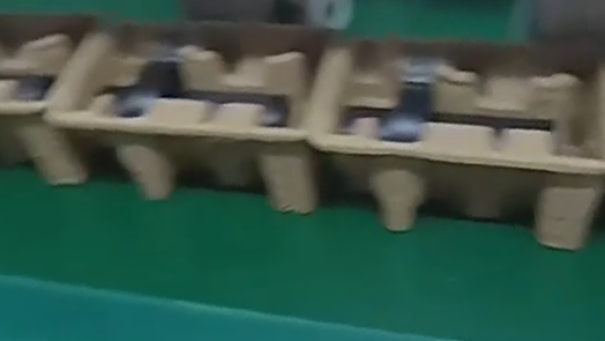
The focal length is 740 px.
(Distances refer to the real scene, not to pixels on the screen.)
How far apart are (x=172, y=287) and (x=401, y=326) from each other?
22.6 centimetres

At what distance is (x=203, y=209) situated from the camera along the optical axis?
0.730 meters

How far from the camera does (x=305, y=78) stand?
652 mm

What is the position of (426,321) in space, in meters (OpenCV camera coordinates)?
(0.120, 0.146, 0.707)

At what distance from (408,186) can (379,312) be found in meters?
0.176

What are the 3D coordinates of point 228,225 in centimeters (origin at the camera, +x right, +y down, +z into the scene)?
(-7.3, 5.5, 73.1)

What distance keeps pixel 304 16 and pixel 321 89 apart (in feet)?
0.547

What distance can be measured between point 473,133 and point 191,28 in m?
0.294

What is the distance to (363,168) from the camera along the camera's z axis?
588mm

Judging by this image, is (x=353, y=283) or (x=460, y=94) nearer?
(x=460, y=94)

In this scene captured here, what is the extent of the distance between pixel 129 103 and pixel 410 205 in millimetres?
253

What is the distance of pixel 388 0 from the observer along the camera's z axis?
103.4cm

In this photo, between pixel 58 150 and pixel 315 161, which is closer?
pixel 315 161

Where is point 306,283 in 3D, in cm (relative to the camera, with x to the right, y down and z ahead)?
(0.4, 11.2, 73.0)

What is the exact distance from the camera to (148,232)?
72.3cm

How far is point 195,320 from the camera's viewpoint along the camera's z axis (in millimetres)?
551

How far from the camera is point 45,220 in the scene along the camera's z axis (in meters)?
0.714

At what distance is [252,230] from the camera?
0.732 metres

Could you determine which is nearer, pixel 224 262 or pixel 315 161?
pixel 315 161

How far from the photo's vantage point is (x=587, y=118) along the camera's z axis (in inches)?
23.69

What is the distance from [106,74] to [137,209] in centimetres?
13.9
